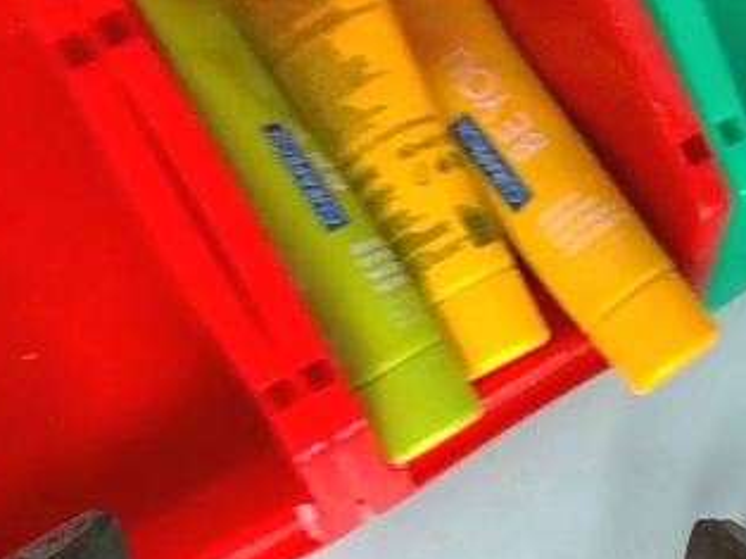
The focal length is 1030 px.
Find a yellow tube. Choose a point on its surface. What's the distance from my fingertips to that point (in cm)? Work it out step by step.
Where the fingertips would meet: pixel (402, 549), depth ~ 14.9 cm
Yellow tube: pixel (552, 203), depth ~ 27.9 cm
Forward = object depth - fingertip depth = 27.9 - 14.9 = 13.0 cm
Right of the fingertips ~ 3.9 cm
Down from the fingertips ~ -7.7 cm
Straight-line distance = sqrt(forward**2 + right**2 + down**2) = sqrt(13.0**2 + 3.9**2 + (-7.7)**2) = 15.6 cm
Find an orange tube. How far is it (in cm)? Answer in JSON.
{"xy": [374, 110], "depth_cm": 27.5}
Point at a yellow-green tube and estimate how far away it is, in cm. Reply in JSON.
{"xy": [291, 203], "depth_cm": 26.0}
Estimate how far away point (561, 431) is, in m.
0.35
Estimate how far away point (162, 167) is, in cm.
23.0
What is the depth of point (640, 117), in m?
0.26
